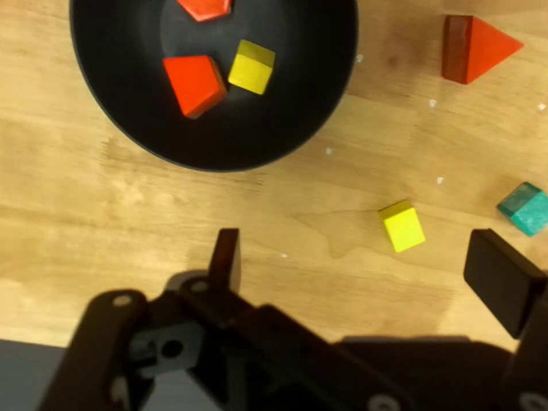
Tell me the width of the small yellow cube-like block at x=252, y=66 in the real world. Answer: about 28 millimetres
Say how far the small yellow cube-like block at x=252, y=66 is from the angular red block at x=192, y=86. Answer: about 48 millimetres
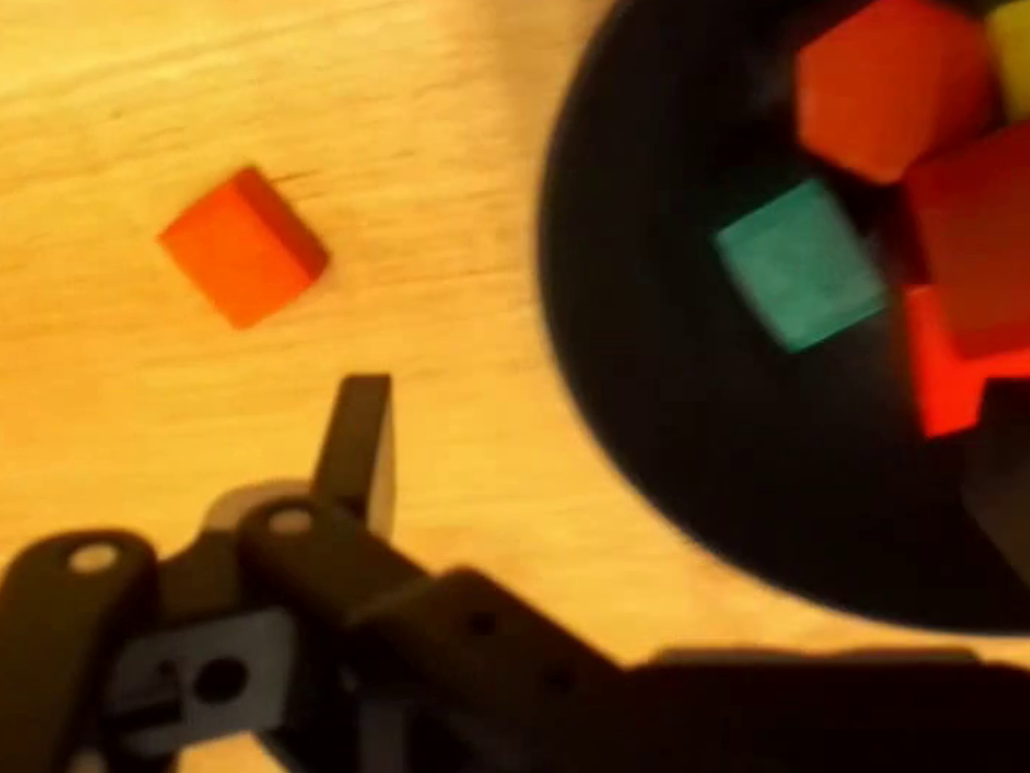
Tell me the width of the teal block at x=799, y=264 in the real world. Answer: about 27 millimetres
Say how far the orange-red block at x=891, y=84 is from the teal block at x=799, y=264. Answer: about 40 millimetres
